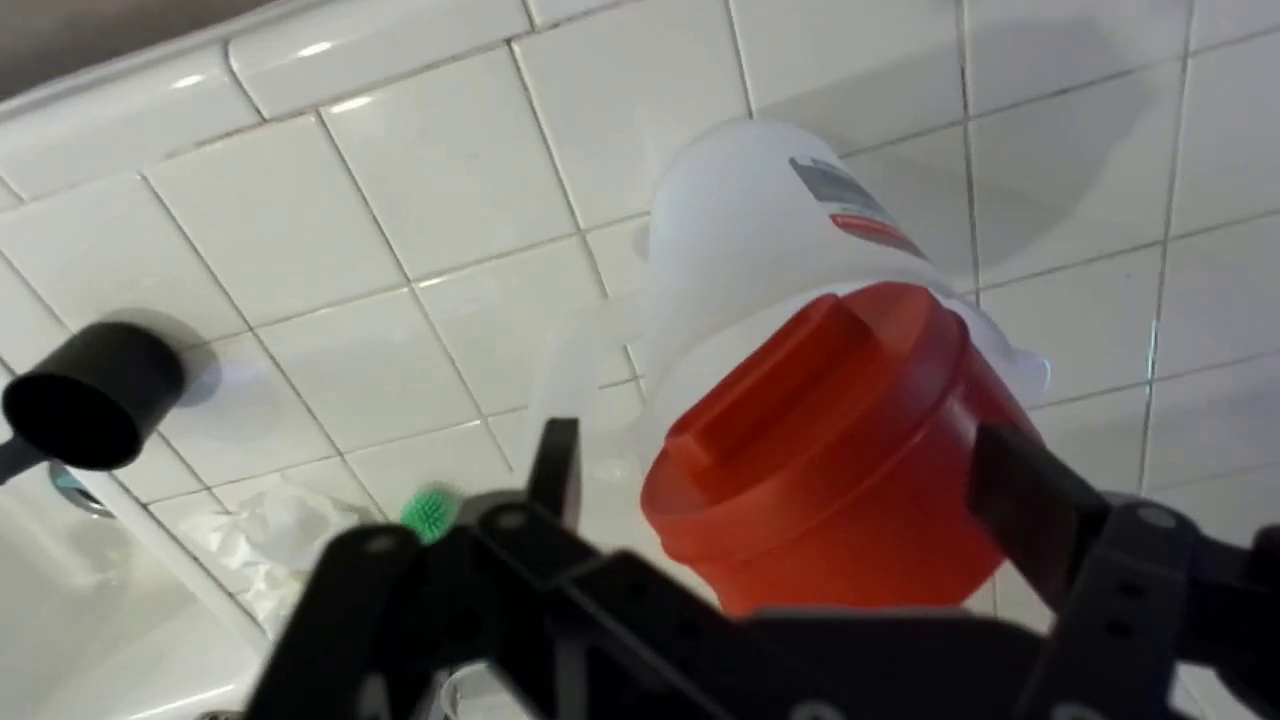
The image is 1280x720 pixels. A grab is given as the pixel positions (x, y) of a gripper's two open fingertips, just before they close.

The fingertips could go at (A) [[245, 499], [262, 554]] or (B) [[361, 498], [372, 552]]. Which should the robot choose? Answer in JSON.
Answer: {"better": "A", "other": "misses"}

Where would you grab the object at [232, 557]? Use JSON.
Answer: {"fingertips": [[222, 501], [321, 549]]}

